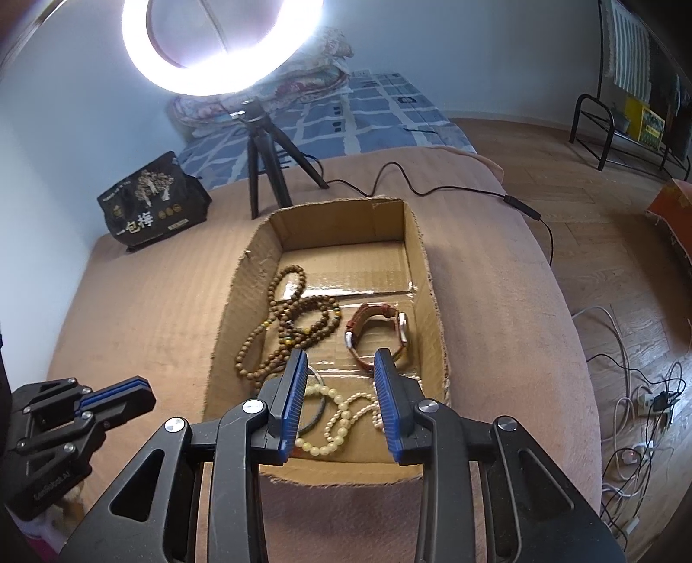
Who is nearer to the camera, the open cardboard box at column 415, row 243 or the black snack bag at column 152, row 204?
It looks like the open cardboard box is nearer.
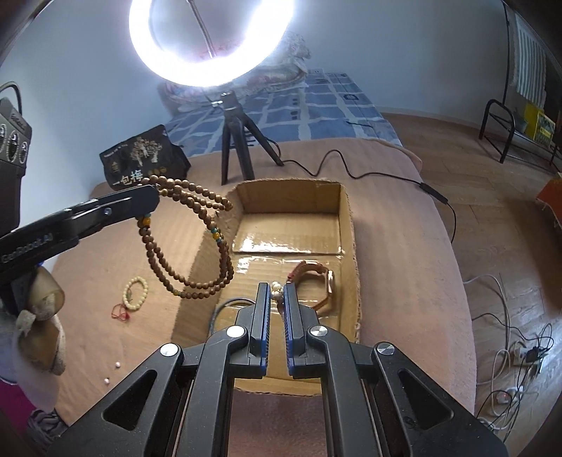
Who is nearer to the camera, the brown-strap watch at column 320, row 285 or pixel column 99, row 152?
It looks like the brown-strap watch at column 320, row 285 is nearer.
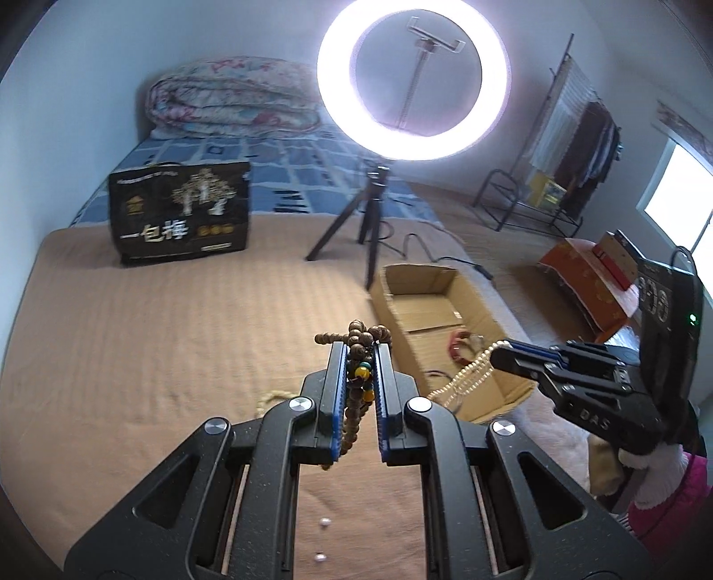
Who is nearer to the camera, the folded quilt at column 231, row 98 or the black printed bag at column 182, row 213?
It looks like the black printed bag is nearer.
